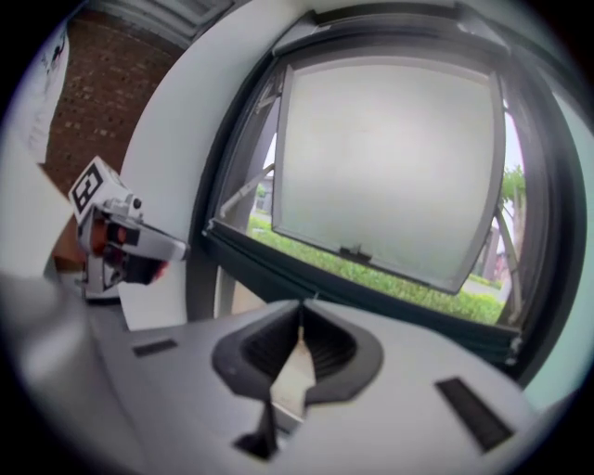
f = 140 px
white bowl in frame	no
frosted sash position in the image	(x=390, y=167)
